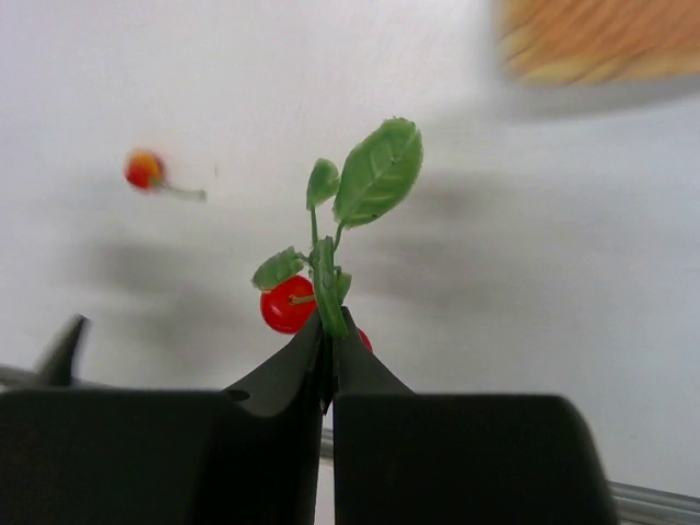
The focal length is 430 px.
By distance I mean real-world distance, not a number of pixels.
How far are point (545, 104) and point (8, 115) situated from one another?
0.360m

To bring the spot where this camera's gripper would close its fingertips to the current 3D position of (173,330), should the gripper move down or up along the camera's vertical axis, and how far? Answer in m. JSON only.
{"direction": "down", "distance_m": 0.034}

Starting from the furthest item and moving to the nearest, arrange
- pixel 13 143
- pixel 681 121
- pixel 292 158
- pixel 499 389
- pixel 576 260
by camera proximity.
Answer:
1. pixel 13 143
2. pixel 499 389
3. pixel 292 158
4. pixel 576 260
5. pixel 681 121

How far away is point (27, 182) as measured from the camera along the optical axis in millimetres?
329

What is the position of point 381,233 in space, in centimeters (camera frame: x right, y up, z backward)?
(1.9, 2.1, -26.0)

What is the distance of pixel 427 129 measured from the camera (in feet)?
0.750

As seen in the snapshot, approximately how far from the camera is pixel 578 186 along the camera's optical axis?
218mm

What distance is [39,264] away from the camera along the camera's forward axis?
36.3 centimetres

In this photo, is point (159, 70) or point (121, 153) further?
point (121, 153)

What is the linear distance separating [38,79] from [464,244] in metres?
0.303

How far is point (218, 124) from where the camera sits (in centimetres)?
26.3

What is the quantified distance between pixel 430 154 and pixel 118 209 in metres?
0.229

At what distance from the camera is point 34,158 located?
0.317m

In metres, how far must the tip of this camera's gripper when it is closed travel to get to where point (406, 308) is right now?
0.133

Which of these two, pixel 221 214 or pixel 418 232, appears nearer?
pixel 418 232

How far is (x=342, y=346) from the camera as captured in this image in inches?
4.16

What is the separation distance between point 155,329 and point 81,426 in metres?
0.352

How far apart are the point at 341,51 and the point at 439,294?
149 millimetres

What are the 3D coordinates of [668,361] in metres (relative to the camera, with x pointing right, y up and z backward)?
(0.180, -0.052, -0.239)

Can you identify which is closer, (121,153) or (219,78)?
(219,78)

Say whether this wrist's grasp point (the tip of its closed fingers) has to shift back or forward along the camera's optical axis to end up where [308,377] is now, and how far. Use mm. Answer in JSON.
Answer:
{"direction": "back", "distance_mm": 64}

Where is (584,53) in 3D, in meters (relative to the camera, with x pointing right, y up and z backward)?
(0.085, 0.078, -0.153)

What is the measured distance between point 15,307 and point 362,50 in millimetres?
395

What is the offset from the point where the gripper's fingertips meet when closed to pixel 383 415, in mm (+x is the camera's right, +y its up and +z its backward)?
(9, 6, 117)

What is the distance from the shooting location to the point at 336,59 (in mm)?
228

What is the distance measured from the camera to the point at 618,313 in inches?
9.33

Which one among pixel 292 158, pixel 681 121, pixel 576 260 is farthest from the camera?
pixel 292 158
